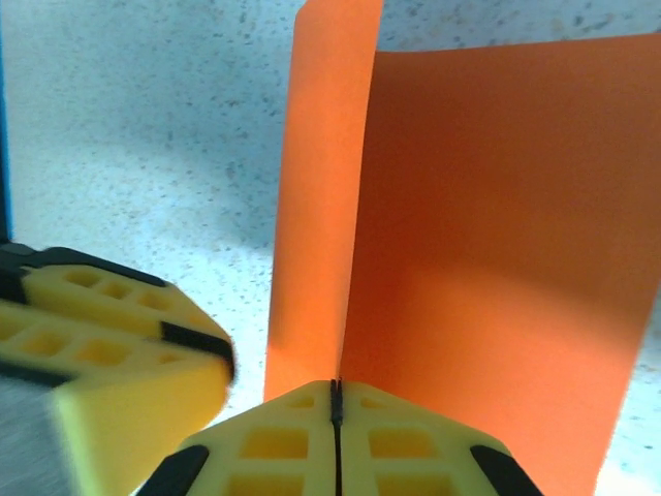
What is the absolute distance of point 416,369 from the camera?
0.475 ft

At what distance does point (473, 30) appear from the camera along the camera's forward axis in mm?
122

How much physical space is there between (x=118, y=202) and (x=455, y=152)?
261mm

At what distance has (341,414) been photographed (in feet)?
0.238

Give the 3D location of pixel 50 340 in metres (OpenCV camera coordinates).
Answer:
(-0.066, 0.021, 0.094)

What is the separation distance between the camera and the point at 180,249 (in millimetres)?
246

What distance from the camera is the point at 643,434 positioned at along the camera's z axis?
0.341 ft

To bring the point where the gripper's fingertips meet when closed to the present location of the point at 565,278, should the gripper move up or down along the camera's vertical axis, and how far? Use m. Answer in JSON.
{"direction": "up", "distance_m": 0.027}

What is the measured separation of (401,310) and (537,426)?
55 millimetres

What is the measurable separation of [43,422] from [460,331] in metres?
0.113

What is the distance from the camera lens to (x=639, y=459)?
105 mm

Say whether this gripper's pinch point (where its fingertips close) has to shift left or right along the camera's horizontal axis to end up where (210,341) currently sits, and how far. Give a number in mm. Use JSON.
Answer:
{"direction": "left", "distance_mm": 37}

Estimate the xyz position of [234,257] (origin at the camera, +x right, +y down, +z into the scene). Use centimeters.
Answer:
(-5.0, 0.3, 21.0)

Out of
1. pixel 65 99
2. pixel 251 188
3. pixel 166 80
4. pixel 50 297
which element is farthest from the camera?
pixel 65 99

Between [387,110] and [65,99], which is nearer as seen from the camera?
[387,110]

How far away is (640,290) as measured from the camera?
0.333 ft

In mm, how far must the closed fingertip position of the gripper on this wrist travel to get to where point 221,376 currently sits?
33

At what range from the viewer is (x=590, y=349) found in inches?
4.33

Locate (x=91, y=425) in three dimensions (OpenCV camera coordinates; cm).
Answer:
(-4.9, 3.5, 8.2)

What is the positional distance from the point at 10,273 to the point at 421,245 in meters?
0.123

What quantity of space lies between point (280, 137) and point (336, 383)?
0.126m

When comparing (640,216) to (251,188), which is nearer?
(640,216)

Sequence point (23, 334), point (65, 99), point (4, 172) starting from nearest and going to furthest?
point (23, 334) → point (65, 99) → point (4, 172)

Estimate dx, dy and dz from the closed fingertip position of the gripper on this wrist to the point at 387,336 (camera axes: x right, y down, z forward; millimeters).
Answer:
(19, -3, 58)

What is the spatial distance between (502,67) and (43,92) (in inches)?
17.26

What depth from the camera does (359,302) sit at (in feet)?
0.513
